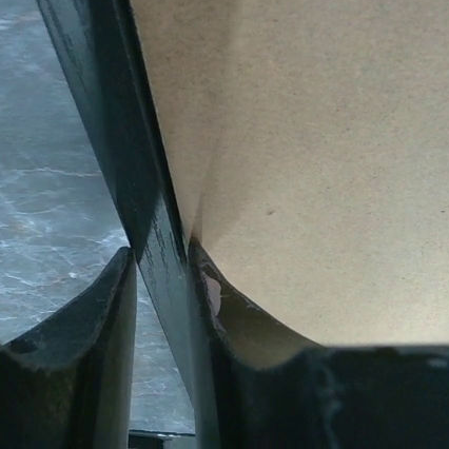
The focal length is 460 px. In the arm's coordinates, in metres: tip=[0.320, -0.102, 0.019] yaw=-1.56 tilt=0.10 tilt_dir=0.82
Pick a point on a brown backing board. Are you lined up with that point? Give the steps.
Brown backing board: pixel (378, 74)
Where the gripper would land: (161, 249)
Gap right in the image ≈ 0.049 m
Gap up in the image ≈ 0.066 m
Image right, in the arm's axes = (cos(yaw), sin(yaw)) = (cos(-1.56), sin(-1.56)) = (0.011, -1.000)
Image up, in the arm's axes = (-sin(yaw), cos(yaw)) = (1.000, 0.011)
Move = gap right × image right + gap up × image up = 0.049 × (0.011, -1.000) + 0.066 × (1.000, 0.011) = (0.067, -0.048) m
Goal = tip + move = (0.320, -0.102) + (0.067, -0.048) = (0.387, -0.150) m
Distance to move = √(0.067² + (-0.048)²) = 0.082 m
Lined up (within 0.02 m)? 0.082 ≥ 0.02, so no
